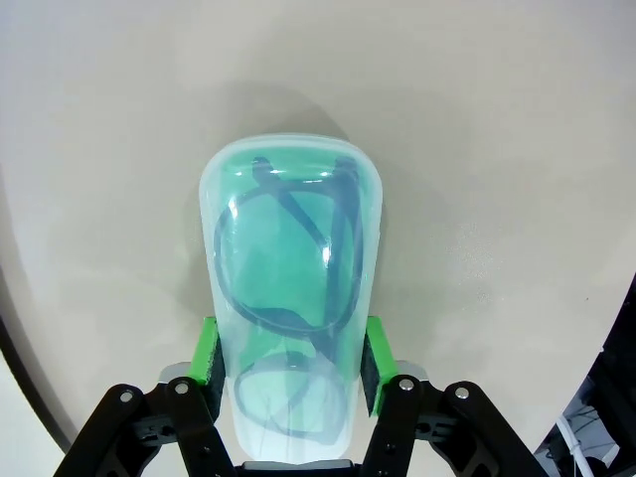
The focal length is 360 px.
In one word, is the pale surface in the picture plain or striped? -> Plain
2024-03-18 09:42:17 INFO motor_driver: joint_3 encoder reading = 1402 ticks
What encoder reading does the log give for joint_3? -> The log gives an encoder reading of 1402 ticks for joint_3.
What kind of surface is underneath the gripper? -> A plain, pale tabletop
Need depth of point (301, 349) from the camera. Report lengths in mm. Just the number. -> 123
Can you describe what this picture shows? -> A black gripper with green-edged fingers holds a translucent green case with a pair of glasses inside, over a pale surface.
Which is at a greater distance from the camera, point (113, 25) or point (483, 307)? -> point (483, 307)
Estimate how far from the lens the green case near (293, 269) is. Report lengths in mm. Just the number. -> 115
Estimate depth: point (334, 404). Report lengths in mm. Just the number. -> 133
